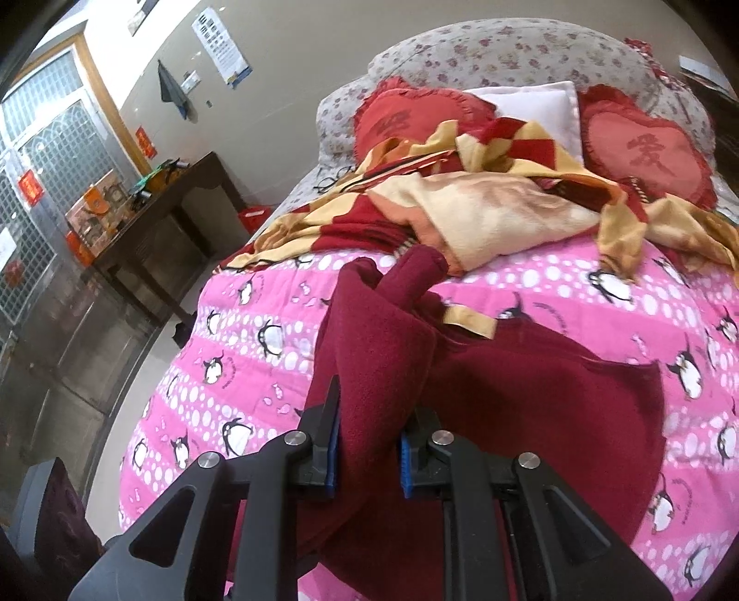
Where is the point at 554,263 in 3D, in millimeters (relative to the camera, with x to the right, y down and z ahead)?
(185, -47, 241)

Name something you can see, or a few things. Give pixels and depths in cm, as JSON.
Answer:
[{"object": "checked red-and-cream blanket", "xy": [508, 204], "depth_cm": 25.6}, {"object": "dark table", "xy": [176, 194], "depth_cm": 124.8}, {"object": "white pillow", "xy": [541, 104], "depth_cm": 43.5}, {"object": "pink penguin quilt", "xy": [259, 333], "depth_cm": 37.1}]

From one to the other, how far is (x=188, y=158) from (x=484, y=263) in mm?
2080

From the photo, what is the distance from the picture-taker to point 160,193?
1.169m

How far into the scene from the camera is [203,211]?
1.813m

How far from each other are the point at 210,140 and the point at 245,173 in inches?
13.19

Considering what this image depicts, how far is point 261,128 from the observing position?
1.191 metres

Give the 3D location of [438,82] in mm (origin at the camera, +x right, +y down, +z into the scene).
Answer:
(182, -612, 567)

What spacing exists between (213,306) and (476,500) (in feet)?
1.734

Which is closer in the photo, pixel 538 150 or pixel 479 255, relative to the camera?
pixel 479 255

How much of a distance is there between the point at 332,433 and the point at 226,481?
3.6 centimetres

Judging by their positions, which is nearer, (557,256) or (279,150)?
(557,256)

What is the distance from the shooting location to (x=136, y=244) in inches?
43.04

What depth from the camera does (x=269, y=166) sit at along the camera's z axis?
4.530ft

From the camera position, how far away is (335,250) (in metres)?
0.372

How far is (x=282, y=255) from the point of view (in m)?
0.410

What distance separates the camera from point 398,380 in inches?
3.40

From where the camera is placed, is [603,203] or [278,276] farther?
[278,276]
